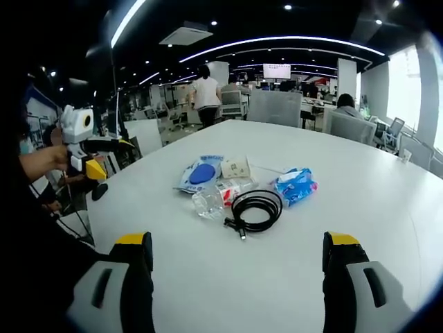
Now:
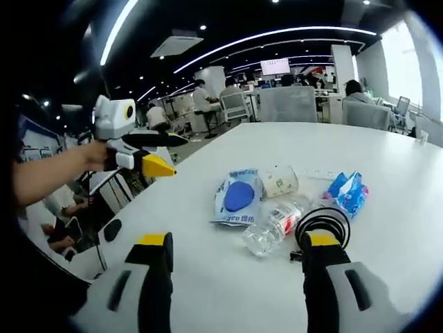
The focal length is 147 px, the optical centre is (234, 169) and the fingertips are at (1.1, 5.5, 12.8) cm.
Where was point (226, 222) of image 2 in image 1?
[185, 189]
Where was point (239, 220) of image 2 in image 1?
[195, 189]
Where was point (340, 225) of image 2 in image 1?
[276, 207]
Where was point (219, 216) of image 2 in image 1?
[181, 185]
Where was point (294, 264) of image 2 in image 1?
[227, 229]
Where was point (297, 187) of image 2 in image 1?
[249, 173]
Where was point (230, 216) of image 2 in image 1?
[190, 186]
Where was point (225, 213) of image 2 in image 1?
[188, 184]
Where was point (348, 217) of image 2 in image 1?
[284, 202]
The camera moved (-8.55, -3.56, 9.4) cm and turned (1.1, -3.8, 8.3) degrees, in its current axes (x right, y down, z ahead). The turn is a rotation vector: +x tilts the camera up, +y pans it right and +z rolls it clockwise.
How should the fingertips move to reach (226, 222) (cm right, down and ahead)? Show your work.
Same point in image 1: (185, 189)
Lens distortion: too large to triangulate
Estimated depth ≈ 31.4 cm
Right of the camera ≈ -1.8 cm
Down from the camera ≈ 11.8 cm
From the fingertips = (right, down, depth) - fingertips = (-1.8, 11.8, 31.4) - (1.1, 5.5, 12.8) = (-2.9, 6.3, 18.6) cm
Between the fingers? no
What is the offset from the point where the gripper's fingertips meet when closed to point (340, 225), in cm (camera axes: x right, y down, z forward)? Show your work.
Same point in image 1: (276, 207)
Lens distortion: too large to triangulate
Estimated depth ≈ 23.1 cm
Right of the camera ≈ 22.3 cm
Down from the camera ≈ 11.6 cm
From the fingertips = (right, down, depth) - fingertips = (22.3, 11.6, 23.1) - (1.1, 5.5, 12.8) = (21.2, 6.1, 10.3) cm
Between the fingers? no
